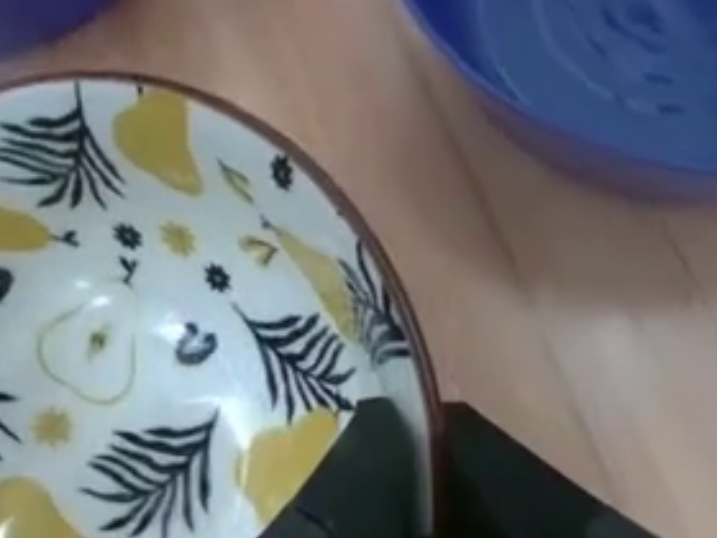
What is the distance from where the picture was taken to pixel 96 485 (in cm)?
13.8

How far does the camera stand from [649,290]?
0.528ft

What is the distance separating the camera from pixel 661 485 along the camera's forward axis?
15.2 centimetres

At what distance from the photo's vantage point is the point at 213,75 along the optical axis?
18.5 centimetres

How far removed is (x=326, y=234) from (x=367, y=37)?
0.081 metres

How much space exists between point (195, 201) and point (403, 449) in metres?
0.059

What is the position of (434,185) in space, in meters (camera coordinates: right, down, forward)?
(0.015, -0.017, 0.172)

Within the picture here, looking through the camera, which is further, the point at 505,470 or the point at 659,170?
the point at 659,170

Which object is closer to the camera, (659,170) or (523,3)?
(659,170)

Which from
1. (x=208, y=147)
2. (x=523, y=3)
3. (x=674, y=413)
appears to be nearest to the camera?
(x=208, y=147)

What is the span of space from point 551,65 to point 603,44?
11 millimetres

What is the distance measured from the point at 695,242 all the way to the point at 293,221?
8.5cm

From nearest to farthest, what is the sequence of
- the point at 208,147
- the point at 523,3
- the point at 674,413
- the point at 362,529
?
the point at 362,529 < the point at 208,147 < the point at 674,413 < the point at 523,3

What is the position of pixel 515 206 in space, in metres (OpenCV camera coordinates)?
(0.032, -0.013, 0.169)

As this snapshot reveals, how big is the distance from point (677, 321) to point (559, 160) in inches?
1.51

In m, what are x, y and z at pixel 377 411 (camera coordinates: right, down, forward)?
(0.002, 0.017, 0.101)

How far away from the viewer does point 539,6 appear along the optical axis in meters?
0.177

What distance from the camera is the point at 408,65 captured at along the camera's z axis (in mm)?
180

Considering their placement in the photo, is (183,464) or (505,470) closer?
(505,470)

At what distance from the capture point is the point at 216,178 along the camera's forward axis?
127 millimetres

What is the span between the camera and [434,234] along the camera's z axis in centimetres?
16.9

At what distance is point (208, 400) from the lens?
0.454 ft

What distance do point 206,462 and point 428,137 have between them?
0.267 ft
